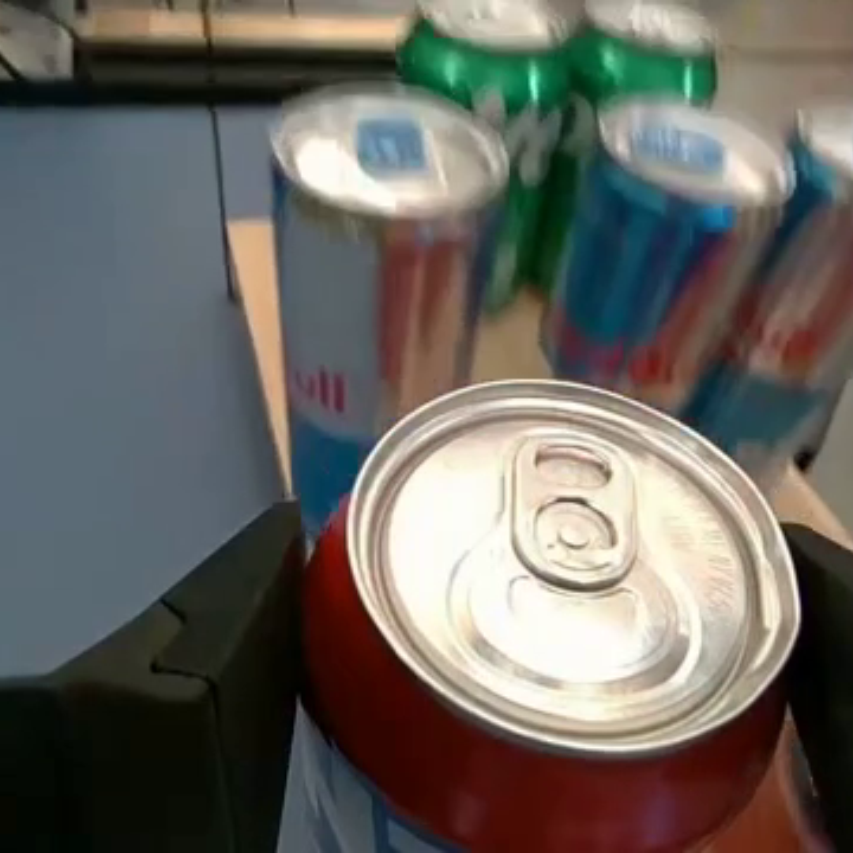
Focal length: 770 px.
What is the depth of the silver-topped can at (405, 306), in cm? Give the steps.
Real span ≈ 4.5 cm
Edge pixels: (280, 311), (477, 304)
Span in pixels = √((477 − 280)² + (311 − 304)²) = 197 px
Distance from the camera = focal length × real span ÷ span in pixels = 770 × 4.5 ÷ 197 = 17.6 cm
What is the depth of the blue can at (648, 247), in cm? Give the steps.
Real span ≈ 4.8 cm
Edge pixels: (574, 224), (748, 278)
Span in pixels = √((748 − 574)² + (278 − 224)²) = 182 px
Distance from the camera = focal length × real span ÷ span in pixels = 770 × 4.8 ÷ 182 = 20.3 cm
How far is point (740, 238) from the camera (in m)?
0.193
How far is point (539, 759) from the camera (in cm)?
7.4
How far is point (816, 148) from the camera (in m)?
0.219
